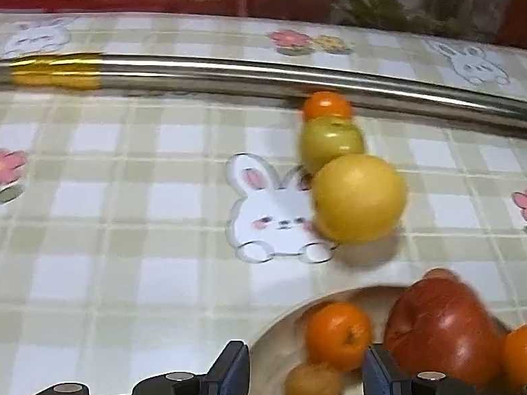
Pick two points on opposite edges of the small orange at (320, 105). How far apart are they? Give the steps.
Actual size ≈ 3.5 cm
Endpoints: (302, 107), (349, 103)
Size in pixels = sqrt((349 - 302)^2 + (107 - 103)^2) = 47 px
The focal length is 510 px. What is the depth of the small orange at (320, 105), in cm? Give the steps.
Distance = focal length * actual size / size in pixels = 510 * 3.5 / 47 = 38.0 cm
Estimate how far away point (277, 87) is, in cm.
39.4
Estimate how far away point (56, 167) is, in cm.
32.2
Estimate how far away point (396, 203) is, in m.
0.298
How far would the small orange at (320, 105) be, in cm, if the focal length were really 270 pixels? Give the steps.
Distance = focal length * actual size / size in pixels = 270 * 3.5 / 47 = 20.1 cm
